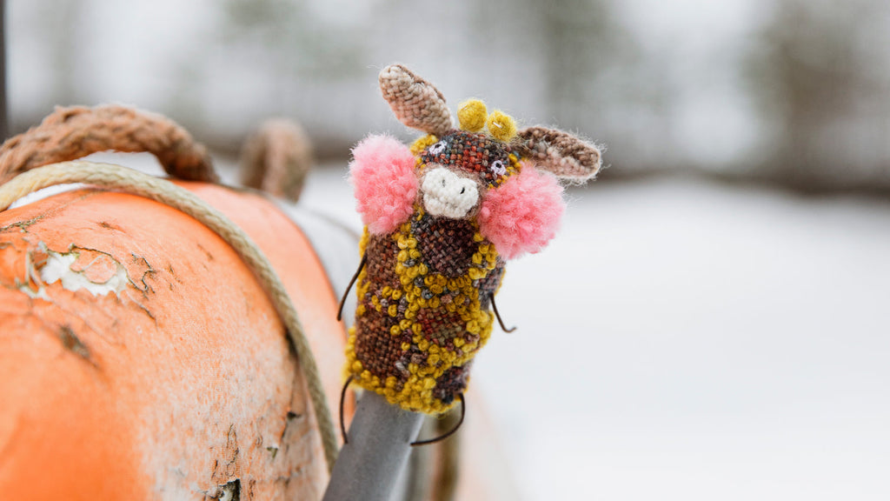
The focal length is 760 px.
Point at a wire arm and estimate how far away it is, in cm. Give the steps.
Pixel: (350, 286)
Endpoints: (336, 319), (366, 252)
Size in the image = sqrt((366 - 336)^2 + (319 - 252)^2) = 73 px
Physical size: about 1.9 cm
Depth = focal length * physical size / size in the image = 760 * 1.9 / 73 = 19.8 cm
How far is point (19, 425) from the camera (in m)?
0.13
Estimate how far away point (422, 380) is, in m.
0.18
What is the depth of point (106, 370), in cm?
14.4
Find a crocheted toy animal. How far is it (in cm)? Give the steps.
Pixel: (445, 237)
Endpoints: (392, 402), (485, 108)
Size in the image = sqrt((485 - 392)^2 + (402 - 108)^2) = 308 px
Physical size: about 7.1 cm
Depth = focal length * physical size / size in the image = 760 * 7.1 / 308 = 17.5 cm
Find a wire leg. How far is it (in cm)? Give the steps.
Pixel: (341, 409)
Endpoints: (343, 444), (346, 378)
Size in the image = sqrt((346 - 343)^2 + (444 - 378)^2) = 66 px
Physical size: about 1.7 cm
Depth = focal length * physical size / size in the image = 760 * 1.7 / 66 = 19.6 cm
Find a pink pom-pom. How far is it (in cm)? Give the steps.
Pixel: (383, 183)
Endpoints: (379, 136), (387, 233)
Size in the image = sqrt((387 - 379)^2 + (233 - 136)^2) = 97 px
Physical size: about 2.2 cm
Depth = focal length * physical size / size in the image = 760 * 2.2 / 97 = 17.2 cm
